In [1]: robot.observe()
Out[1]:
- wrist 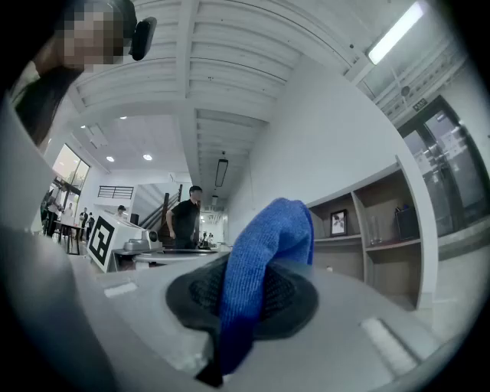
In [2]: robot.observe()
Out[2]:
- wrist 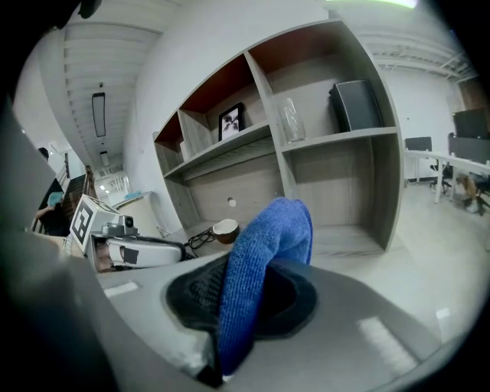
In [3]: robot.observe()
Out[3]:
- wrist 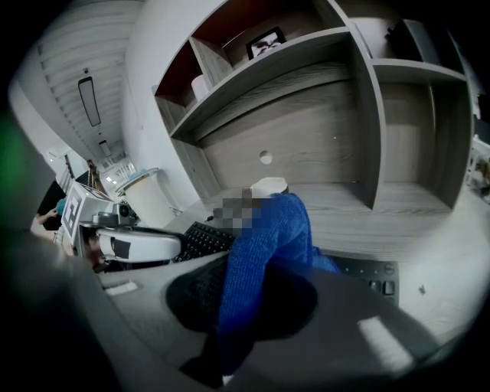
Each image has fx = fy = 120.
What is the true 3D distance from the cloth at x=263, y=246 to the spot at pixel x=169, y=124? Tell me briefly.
About 0.58 meters.
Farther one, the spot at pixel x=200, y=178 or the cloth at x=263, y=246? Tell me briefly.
The spot at pixel x=200, y=178, I'd say.
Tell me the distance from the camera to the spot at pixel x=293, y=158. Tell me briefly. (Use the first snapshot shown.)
That's 1.11 meters.
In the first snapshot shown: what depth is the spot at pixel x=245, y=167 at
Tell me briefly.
Around 2.66 meters.
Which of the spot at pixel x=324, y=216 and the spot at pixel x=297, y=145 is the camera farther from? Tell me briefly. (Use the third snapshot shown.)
The spot at pixel x=297, y=145.
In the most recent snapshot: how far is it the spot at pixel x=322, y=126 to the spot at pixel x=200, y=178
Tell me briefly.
My estimate is 0.52 meters.
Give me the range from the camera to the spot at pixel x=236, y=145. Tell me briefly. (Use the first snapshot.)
Looks like 2.27 meters.
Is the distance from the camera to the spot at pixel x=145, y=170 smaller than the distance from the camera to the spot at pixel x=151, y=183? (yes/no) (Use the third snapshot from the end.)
Yes
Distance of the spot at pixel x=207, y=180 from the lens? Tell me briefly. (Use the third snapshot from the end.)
About 3.46 meters from the camera.
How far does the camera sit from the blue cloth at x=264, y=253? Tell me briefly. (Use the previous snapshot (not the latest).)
It's about 0.08 meters away.
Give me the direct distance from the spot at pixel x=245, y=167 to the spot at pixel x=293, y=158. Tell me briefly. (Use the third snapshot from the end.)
It's about 1.66 meters.
